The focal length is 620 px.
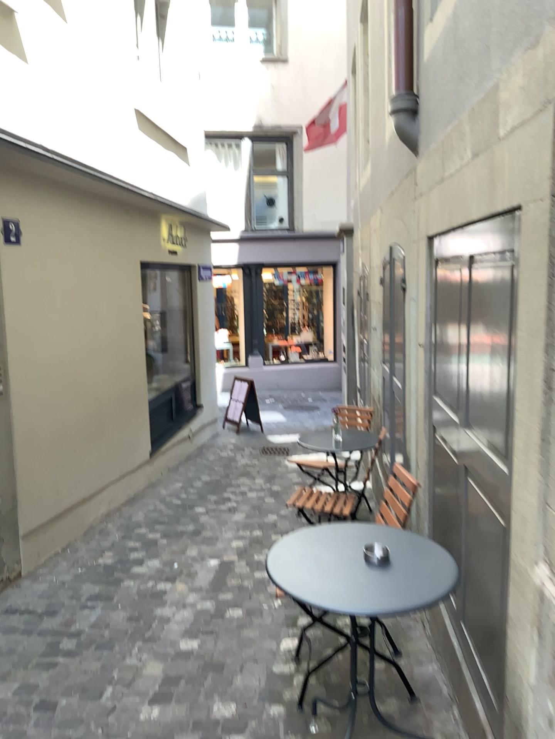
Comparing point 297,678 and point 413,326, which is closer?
point 297,678

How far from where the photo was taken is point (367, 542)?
6.52 feet

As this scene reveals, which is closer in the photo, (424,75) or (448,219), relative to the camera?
(448,219)

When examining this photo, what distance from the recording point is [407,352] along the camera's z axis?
128 inches

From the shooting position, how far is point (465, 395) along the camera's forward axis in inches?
86.7

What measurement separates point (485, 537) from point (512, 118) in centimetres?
122

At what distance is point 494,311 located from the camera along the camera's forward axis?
1.82m

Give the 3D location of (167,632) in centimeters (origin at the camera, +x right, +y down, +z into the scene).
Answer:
(-56, 133, 310)

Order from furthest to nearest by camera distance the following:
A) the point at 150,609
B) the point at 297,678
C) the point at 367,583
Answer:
the point at 150,609 → the point at 297,678 → the point at 367,583

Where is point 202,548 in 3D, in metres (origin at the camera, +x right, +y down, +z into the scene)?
(-0.53, 1.26, 4.30)

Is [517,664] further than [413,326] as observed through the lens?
No

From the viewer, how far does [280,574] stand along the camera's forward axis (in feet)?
6.07

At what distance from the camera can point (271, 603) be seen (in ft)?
11.1

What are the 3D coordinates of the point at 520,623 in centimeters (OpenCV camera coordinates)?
(59, 62, 150)

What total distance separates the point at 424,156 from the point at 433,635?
2.15 meters

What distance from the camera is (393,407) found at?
15.1ft

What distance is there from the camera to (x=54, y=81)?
4.23m

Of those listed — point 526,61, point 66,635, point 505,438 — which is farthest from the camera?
point 66,635

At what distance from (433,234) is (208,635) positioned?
2180 mm

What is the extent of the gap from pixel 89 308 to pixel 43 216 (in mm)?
943

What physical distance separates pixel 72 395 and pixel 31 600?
4.90 ft

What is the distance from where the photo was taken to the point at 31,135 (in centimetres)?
377

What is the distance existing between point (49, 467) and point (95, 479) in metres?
0.77
